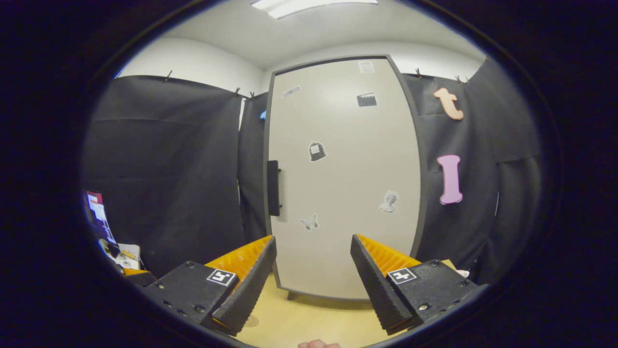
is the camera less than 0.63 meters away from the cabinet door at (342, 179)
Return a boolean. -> True
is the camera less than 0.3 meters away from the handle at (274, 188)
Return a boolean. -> False
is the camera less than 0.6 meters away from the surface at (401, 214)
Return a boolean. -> True
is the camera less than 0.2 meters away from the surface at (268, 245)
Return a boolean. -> True
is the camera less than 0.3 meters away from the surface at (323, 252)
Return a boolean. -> False
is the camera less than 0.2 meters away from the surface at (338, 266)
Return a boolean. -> False
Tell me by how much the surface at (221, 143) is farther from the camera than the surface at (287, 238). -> 0.561 meters
